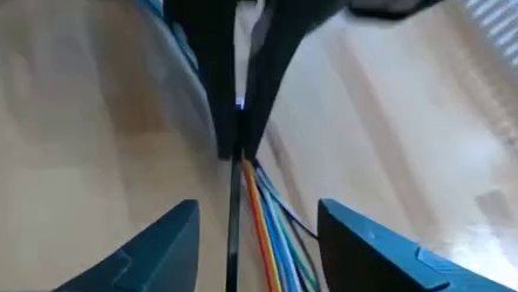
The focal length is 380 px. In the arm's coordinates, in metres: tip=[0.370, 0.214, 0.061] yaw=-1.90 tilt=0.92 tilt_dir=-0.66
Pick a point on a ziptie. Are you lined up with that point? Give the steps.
Ziptie: pixel (232, 276)
Going straight down, the gripper lands at: (183, 268)
Offset right in the picture ≈ 0.025 m
Offset up in the picture ≈ -0.001 m
Picture right, in the arm's axes = (cos(yaw), sin(yaw)) = (cos(-1.90), sin(-1.90)) = (-0.323, -0.946)
Picture up, in the arm's axes = (-sin(yaw), cos(yaw)) = (0.946, -0.323)
Move = offset right · picture right + offset up · picture up = 0.025 · (-0.323, -0.946) + (-0.001) · (0.946, -0.323) = (-0.009, -0.023) m
New position = tip + move = (0.370, 0.214) + (-0.009, -0.023) = (0.361, 0.191) m
Distance to move = √((-0.009)² + (-0.023)²) = 0.025 m
Lined up (within 0.02 m)? 0.025 ≥ 0.02, so no
